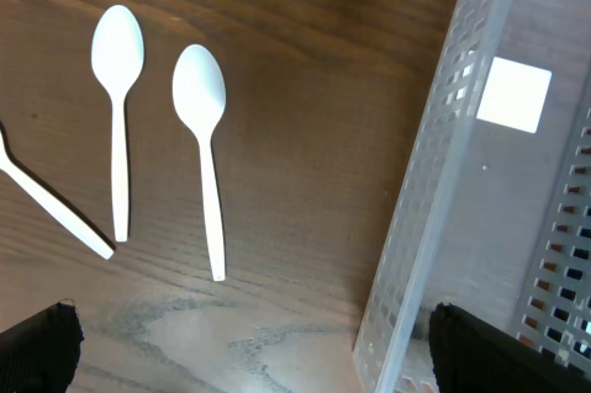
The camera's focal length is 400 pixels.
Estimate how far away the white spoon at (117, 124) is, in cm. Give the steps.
Real size ≈ 16.8 cm
Edges: (117, 5), (117, 240)
Apparent size = 240 − 5 = 235 px
Distance = focal length × real size ÷ apparent size = 400 × 16.8 ÷ 235 = 28.6 cm
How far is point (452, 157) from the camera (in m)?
0.202
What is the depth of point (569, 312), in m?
0.245
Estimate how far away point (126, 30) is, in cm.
28.2
